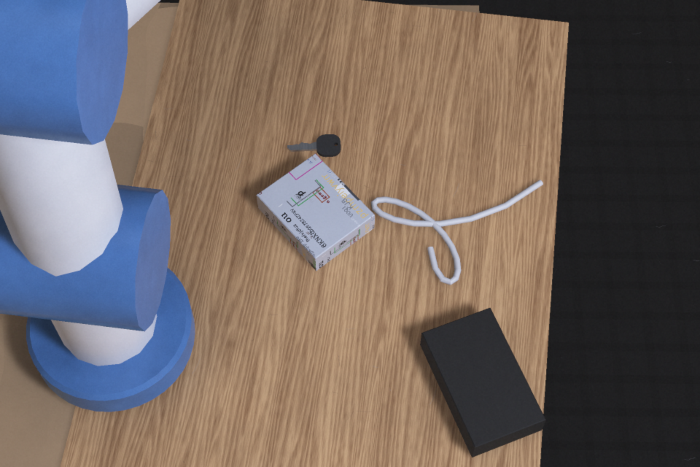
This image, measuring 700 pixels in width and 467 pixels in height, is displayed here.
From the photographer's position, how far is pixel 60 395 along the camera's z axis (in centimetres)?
103.8

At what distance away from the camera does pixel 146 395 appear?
103.3 centimetres

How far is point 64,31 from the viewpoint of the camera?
67.8cm

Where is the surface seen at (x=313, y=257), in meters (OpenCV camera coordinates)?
(-0.032, 0.021, 1.087)

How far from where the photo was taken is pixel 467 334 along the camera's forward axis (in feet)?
3.441

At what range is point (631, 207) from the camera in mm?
2046

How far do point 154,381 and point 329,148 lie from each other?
28.9cm

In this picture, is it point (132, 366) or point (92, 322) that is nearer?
point (92, 322)

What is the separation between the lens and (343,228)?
1.100m

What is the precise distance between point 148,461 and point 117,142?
1.056 ft

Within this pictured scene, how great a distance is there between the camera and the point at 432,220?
112.7 centimetres

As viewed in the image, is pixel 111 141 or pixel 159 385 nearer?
pixel 159 385

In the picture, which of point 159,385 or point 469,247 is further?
point 469,247

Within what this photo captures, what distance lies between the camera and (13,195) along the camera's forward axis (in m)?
0.802

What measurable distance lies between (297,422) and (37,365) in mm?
225

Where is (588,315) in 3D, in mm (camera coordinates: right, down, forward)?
(382, 131, 1952)

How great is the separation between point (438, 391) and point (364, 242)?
0.158 m
